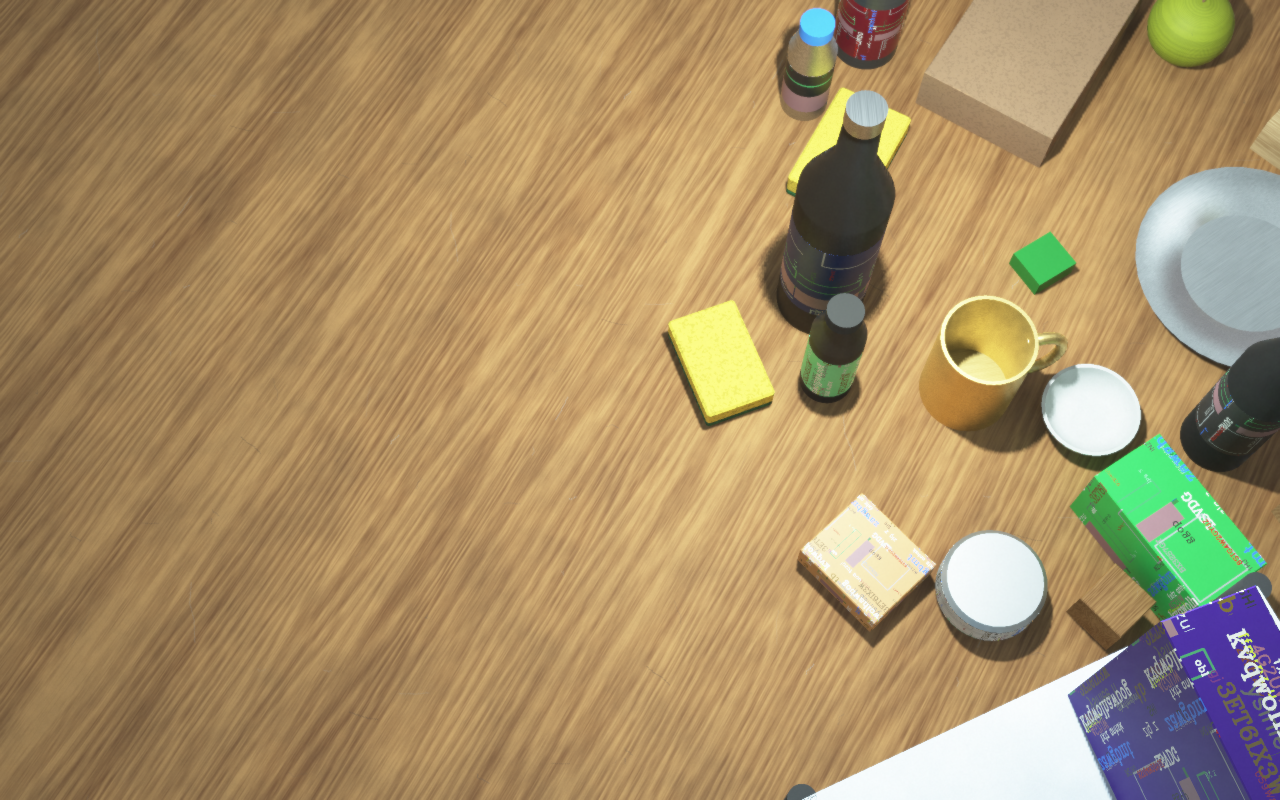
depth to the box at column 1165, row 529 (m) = 1.21
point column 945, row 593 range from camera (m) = 1.24
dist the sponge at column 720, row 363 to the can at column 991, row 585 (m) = 0.29
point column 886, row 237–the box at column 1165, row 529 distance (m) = 0.36
